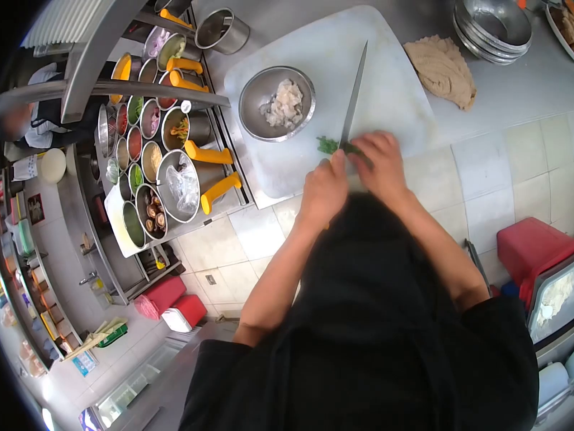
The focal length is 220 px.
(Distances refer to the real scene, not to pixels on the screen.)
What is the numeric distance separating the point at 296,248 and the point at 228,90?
15.74 inches

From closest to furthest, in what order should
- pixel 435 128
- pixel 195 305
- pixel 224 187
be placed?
pixel 435 128
pixel 224 187
pixel 195 305

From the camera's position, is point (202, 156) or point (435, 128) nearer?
point (435, 128)

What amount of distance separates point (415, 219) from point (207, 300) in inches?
89.94

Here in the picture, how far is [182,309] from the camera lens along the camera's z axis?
2.001m

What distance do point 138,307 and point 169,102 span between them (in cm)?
212.7

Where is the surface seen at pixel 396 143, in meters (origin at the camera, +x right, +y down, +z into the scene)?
(0.191, -0.128, 0.339)

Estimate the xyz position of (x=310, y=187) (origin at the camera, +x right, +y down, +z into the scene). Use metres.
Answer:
(0.036, -0.044, 0.346)

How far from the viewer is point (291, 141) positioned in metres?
0.450

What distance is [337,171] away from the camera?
0.337 m

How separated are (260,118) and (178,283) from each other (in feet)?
7.031

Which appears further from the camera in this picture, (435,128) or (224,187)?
(224,187)

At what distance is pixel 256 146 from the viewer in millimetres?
481

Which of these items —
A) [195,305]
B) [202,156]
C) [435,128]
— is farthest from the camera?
[195,305]

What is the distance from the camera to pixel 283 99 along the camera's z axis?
0.390 m

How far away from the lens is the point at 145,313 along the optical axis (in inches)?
66.99

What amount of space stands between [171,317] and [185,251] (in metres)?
0.768

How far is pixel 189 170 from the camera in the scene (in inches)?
19.85

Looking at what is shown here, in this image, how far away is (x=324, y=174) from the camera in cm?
33.6

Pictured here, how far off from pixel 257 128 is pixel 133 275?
6.307 feet

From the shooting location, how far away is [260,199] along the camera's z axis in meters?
0.554

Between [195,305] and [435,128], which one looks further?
[195,305]

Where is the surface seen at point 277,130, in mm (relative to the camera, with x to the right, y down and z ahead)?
(-23, -176, 433)
